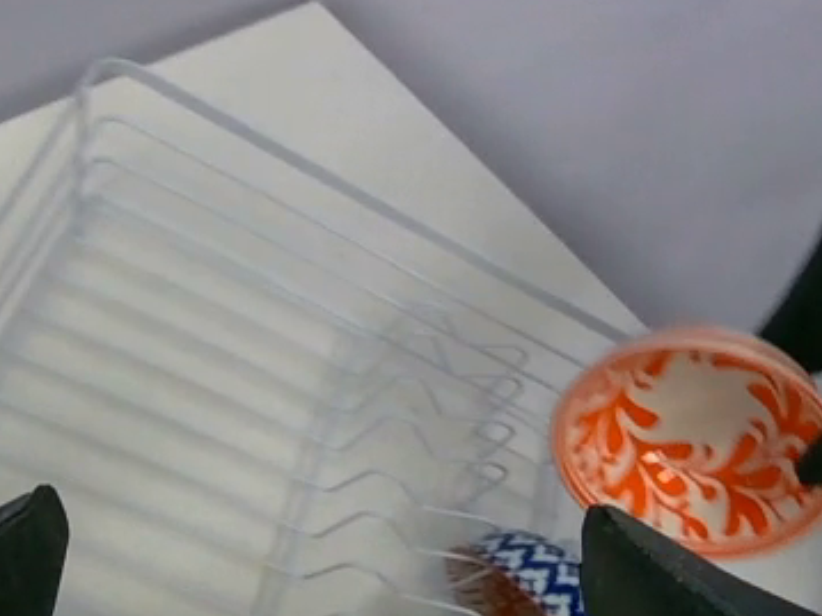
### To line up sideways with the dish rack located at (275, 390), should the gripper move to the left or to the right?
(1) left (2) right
(1)

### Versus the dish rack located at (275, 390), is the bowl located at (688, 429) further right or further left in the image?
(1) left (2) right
(2)

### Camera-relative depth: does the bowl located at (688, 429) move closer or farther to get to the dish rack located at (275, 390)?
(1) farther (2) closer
(1)

